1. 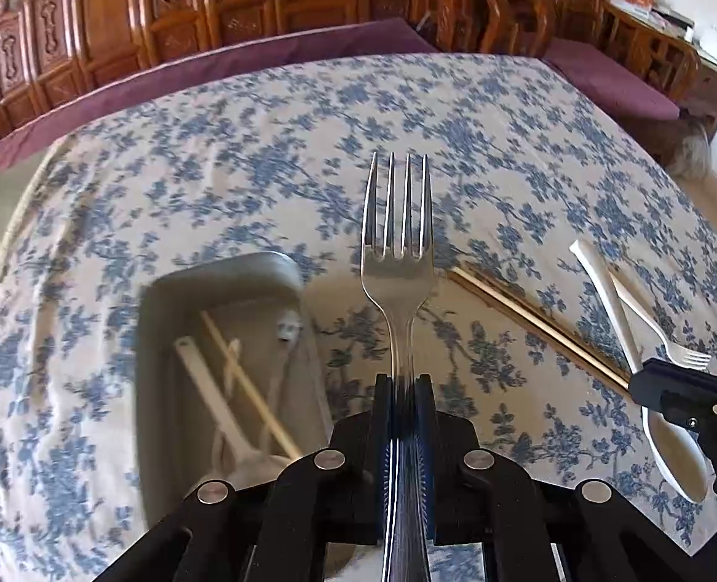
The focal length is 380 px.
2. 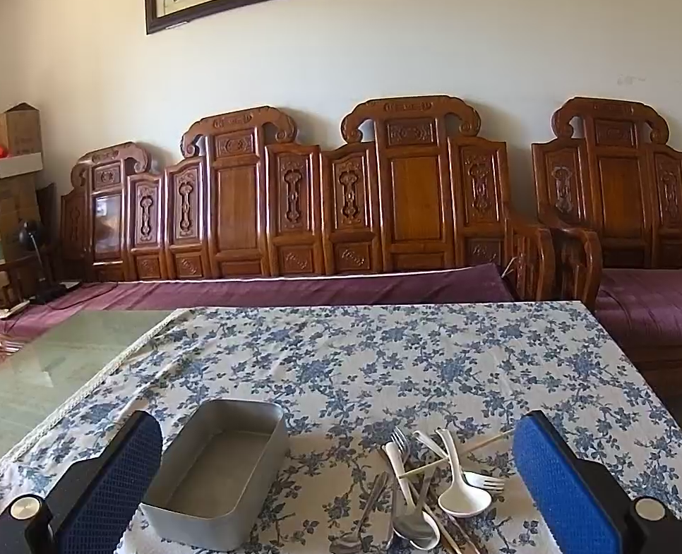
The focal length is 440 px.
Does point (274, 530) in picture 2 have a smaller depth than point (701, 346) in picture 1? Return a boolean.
False
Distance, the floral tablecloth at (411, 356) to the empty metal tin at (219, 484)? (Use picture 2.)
Approx. 40.4 cm
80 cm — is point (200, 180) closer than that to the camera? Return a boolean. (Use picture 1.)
True
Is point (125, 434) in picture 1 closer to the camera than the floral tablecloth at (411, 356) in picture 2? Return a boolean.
True
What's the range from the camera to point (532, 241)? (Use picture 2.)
Approx. 110.8 cm
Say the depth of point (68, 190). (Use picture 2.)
Approx. 196.6 cm
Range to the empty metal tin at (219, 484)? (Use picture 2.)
Approx. 46.9 cm
